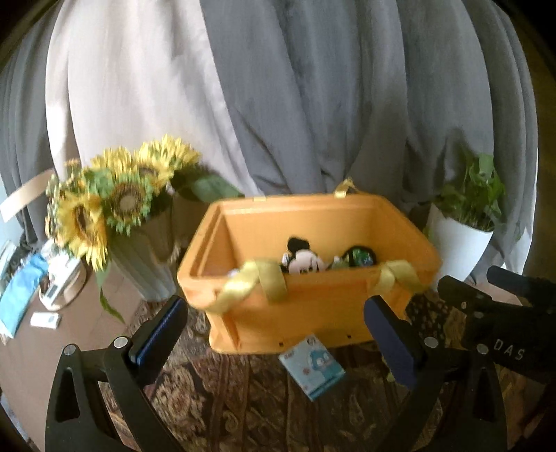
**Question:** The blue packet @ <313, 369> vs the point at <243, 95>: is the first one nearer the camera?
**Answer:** yes

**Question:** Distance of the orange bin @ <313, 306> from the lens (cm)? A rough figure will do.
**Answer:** 22 centimetres

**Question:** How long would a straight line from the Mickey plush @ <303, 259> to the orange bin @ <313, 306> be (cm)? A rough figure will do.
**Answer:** 11 centimetres

